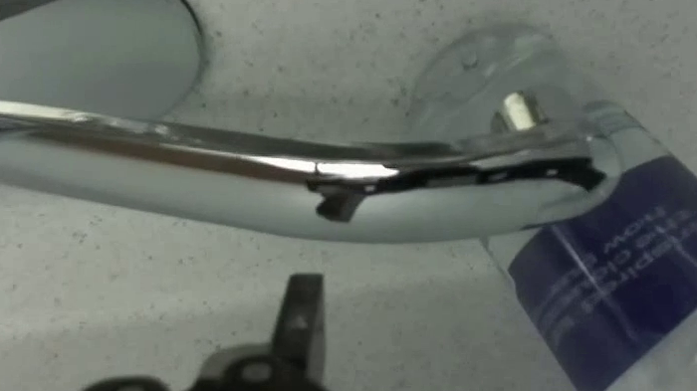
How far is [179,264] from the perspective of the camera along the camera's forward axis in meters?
0.336

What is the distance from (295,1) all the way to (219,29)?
0.098 feet

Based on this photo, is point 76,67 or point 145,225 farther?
point 145,225

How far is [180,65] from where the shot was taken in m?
0.268

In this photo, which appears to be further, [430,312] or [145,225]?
[430,312]

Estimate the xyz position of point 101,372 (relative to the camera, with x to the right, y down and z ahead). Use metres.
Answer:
(-0.107, 0.077, 0.321)

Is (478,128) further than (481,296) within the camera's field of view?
No

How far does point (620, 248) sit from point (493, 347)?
0.132m

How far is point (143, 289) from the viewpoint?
338 mm

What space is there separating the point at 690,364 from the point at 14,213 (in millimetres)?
251

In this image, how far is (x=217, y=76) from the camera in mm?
284

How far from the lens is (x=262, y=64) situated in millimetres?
287

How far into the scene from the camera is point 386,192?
0.163 metres

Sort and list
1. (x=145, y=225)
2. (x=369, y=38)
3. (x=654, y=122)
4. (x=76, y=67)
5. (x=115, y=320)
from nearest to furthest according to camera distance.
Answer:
1. (x=76, y=67)
2. (x=369, y=38)
3. (x=145, y=225)
4. (x=115, y=320)
5. (x=654, y=122)

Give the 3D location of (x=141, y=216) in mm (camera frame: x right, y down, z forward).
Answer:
(-87, 9, 313)

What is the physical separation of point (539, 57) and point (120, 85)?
16.6cm

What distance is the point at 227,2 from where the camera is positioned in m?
0.268

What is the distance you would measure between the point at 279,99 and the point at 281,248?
0.266 ft

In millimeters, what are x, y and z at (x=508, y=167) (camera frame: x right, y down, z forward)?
(37, -6, 169)

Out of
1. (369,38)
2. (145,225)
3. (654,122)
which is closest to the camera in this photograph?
(369,38)

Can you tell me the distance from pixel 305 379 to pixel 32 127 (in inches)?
4.04

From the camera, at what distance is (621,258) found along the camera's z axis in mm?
237

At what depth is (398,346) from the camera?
35.0 cm
